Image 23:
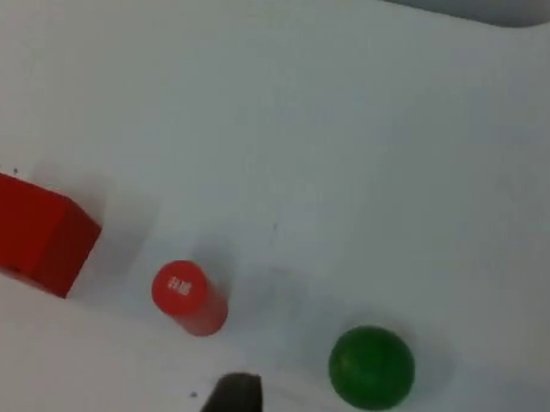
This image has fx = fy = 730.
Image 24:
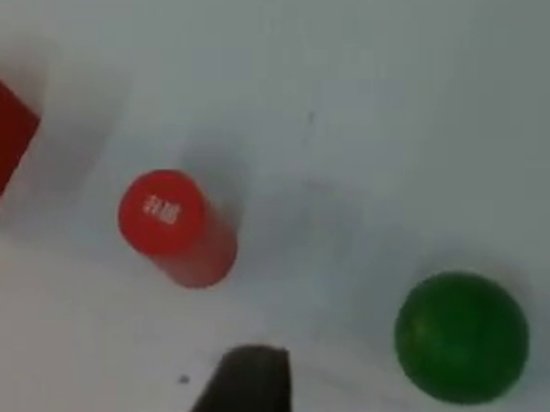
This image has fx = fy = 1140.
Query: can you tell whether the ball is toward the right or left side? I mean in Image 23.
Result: Right.
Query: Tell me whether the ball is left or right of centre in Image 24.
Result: Right.
